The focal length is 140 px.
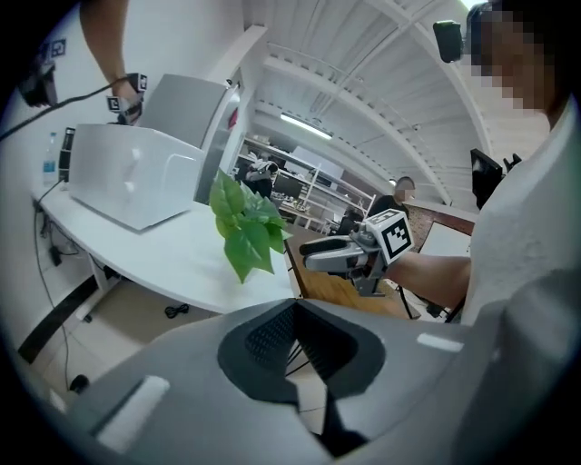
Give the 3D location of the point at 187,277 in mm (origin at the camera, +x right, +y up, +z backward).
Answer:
(-205, -87, -221)

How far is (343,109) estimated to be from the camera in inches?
79.52

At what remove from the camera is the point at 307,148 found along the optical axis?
12.057 ft

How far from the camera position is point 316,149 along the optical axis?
3.468 meters

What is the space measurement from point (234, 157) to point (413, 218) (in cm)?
563.9

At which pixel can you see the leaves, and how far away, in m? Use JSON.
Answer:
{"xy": [244, 227], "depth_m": 0.186}

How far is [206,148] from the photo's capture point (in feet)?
2.198

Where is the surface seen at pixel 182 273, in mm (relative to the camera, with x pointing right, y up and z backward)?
(-219, -81, -222)

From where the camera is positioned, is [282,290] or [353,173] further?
[353,173]

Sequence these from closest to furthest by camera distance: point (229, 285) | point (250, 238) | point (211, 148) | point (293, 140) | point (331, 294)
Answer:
point (250, 238) < point (229, 285) < point (331, 294) < point (211, 148) < point (293, 140)

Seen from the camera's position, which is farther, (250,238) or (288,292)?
(288,292)

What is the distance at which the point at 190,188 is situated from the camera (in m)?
0.438

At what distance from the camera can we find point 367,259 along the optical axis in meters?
0.218

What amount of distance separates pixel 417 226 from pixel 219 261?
536.4 cm

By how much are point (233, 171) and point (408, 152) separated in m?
3.602

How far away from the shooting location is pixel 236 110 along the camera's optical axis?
2.610 ft

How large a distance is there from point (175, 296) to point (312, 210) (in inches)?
191.06

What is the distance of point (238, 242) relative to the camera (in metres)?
0.179
